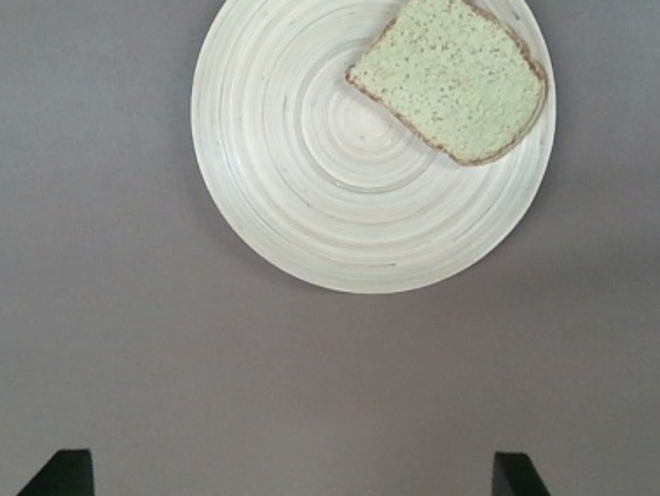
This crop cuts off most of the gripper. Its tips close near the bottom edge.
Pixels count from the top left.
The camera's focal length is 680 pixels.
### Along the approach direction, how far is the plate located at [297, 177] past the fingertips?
43.9 cm.

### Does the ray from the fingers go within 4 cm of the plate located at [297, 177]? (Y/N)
N.

